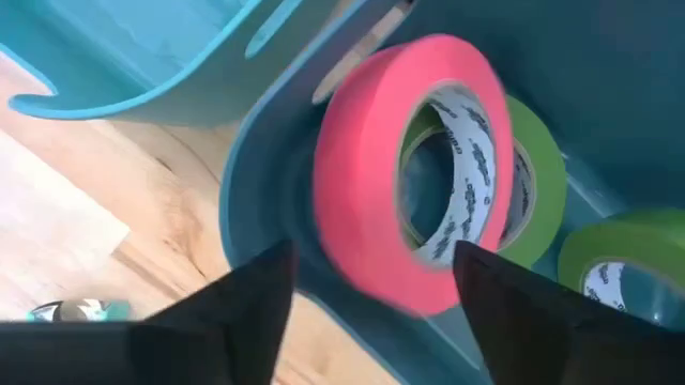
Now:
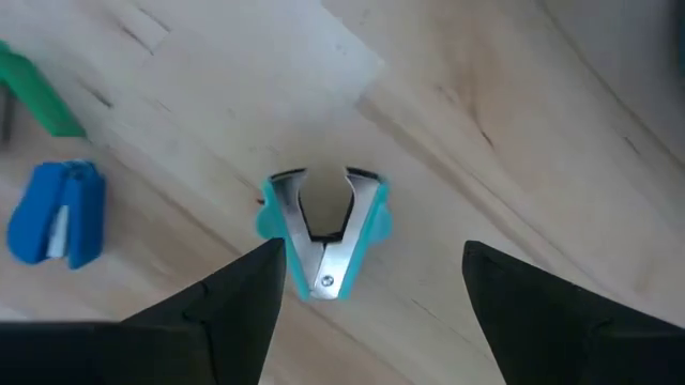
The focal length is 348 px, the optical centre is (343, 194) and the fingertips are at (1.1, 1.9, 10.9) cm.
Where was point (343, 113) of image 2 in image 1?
[104, 263]
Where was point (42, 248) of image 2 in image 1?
out of view
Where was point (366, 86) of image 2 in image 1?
[119, 244]
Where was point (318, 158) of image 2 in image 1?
[89, 291]
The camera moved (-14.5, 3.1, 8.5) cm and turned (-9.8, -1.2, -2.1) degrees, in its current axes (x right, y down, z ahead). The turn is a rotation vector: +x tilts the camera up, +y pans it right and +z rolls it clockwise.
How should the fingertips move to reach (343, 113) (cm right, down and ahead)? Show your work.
Same point in image 1: (104, 263)
Lens distortion: small
With the camera's turn undone = (104, 263) rotated by (9.8, 1.2, 2.1) degrees = (117, 194)
Parallax in x = 117 - 343 = -226 px
Pixels from centre = 117 - 343 = -226 px
Depth = (focal length × move right - pixels from centre × move ahead) / parallax = (348 × (-14.5) - (-226) × 8.5) / (-226) = (-5046 - (-1921)) / (-226) = -3125 / (-226) = 13.8 cm
Right of the camera = (x - centre x) × depth / focal length = (343 - 343) × 13.8 / 348 = 0.0 cm
Down from the camera = (y - centre y) × depth / focal length = (113 - 194) × 13.8 / 348 = -3.2 cm
From the fingertips = (right, down, depth) - fingertips = (0.0, -3.2, 13.8) - (1.1, 1.9, 10.9) = (-1.1, -5.1, 2.9) cm
Would closing now pinch that exact spot? no
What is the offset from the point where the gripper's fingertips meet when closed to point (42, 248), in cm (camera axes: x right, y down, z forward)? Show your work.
Same point in image 1: out of view, so can't triangulate
Depth ≈ 12.5 cm
Right of the camera ≈ -11.0 cm
Down from the camera ≈ 2.0 cm
From the fingertips = (right, down, depth) - fingertips = (-11.0, 2.0, 12.5) - (1.1, 1.9, 10.9) = (-12.1, 0.1, 1.6) cm
Would closing now pinch that exact spot? no
